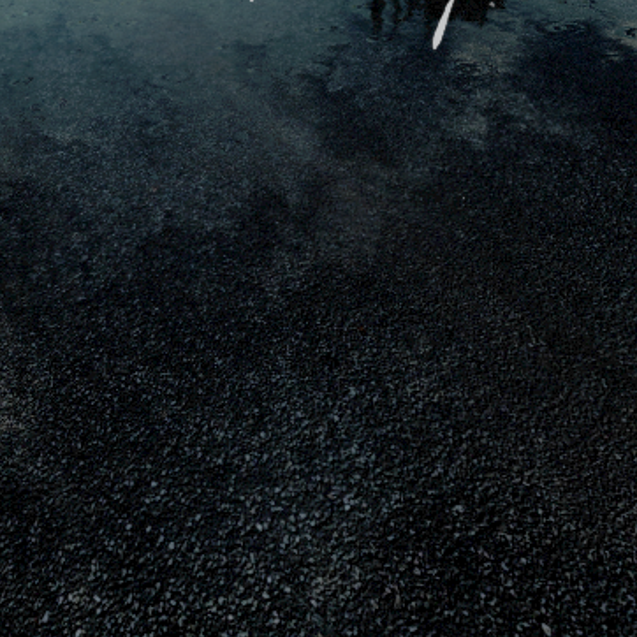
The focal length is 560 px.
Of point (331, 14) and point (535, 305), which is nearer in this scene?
point (535, 305)

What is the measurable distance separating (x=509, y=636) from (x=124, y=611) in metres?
0.72

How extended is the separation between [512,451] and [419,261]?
2.37 feet

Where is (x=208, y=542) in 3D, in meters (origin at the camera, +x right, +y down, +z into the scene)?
(-0.24, 0.47, 1.22)

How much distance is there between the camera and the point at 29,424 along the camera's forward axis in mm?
1434

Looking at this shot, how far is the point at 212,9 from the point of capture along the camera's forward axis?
4419mm

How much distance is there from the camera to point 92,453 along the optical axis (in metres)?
1.37

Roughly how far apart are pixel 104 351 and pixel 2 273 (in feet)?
2.07

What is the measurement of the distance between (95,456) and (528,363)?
1.14 m

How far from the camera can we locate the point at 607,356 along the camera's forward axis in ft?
5.21

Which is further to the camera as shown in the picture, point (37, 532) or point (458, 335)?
point (458, 335)

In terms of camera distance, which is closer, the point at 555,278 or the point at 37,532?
the point at 37,532

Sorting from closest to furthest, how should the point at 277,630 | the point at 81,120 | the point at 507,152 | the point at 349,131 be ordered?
the point at 277,630, the point at 507,152, the point at 349,131, the point at 81,120

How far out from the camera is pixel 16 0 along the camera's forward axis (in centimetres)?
517

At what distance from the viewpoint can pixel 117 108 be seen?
9.77ft

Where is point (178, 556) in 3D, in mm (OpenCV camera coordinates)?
(-298, 496, 1194)

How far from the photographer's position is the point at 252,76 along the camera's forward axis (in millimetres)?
3228

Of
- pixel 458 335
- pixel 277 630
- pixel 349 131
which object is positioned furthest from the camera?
pixel 349 131

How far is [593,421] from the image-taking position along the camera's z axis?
144 centimetres

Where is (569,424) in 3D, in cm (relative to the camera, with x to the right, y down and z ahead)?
(58, 24, 143)

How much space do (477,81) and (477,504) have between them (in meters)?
2.42

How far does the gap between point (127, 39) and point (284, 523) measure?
12.9 ft

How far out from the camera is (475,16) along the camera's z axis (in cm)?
383
